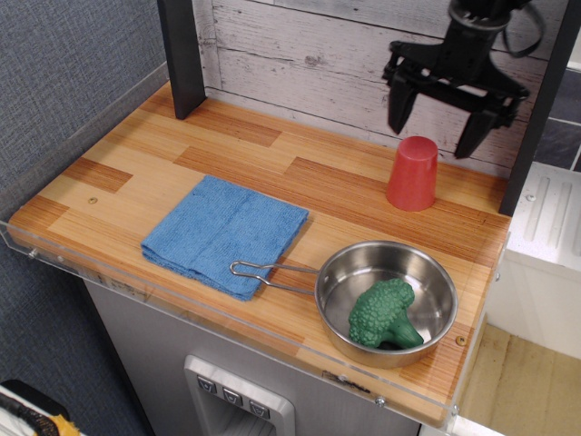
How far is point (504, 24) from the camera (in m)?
0.345
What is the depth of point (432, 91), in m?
0.406
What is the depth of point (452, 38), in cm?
36.3
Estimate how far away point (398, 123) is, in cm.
43.1
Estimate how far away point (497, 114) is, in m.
0.384
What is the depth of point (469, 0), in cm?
34.3
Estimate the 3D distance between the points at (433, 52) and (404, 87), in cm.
3.2
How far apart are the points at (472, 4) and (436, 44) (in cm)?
6.1
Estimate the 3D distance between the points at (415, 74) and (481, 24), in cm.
7.3
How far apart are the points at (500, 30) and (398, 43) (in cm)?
7.7
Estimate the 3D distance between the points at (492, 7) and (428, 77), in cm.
8.0
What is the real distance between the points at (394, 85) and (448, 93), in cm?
3.9
